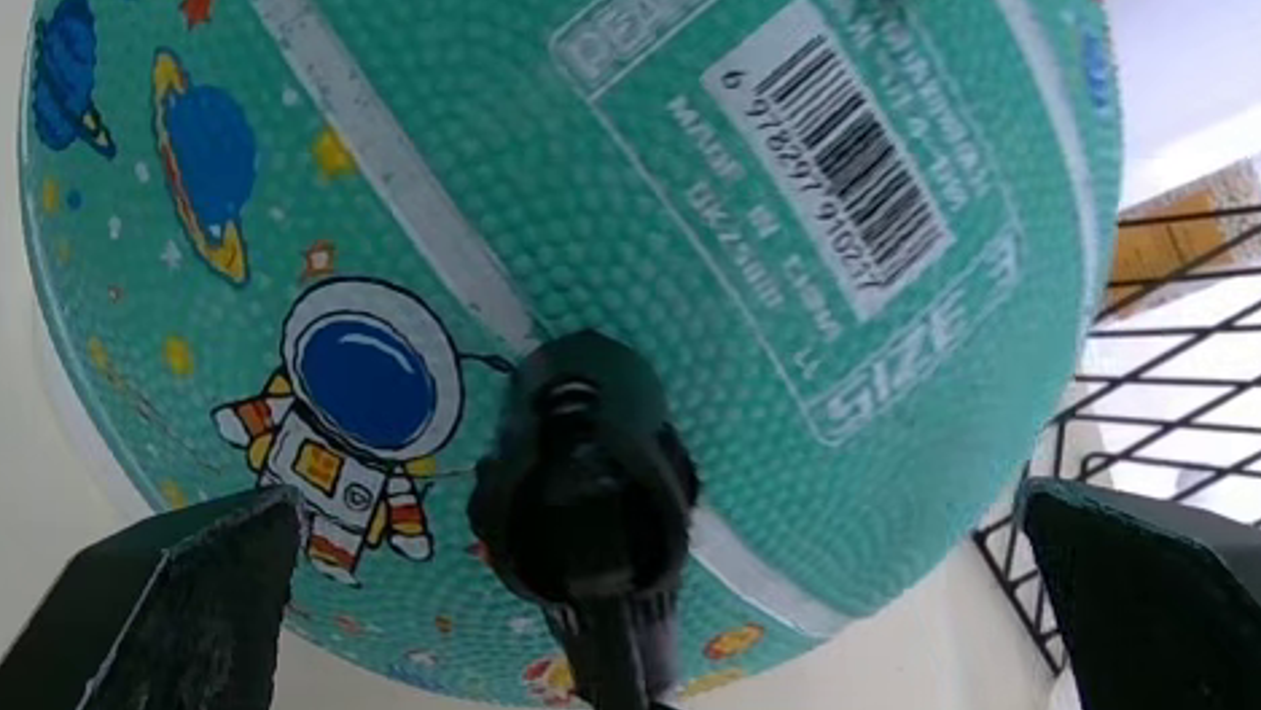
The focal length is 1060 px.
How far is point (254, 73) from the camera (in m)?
0.103
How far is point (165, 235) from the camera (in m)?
0.114
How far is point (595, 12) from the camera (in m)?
0.095
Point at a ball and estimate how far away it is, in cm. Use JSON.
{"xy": [401, 103], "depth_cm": 9.8}
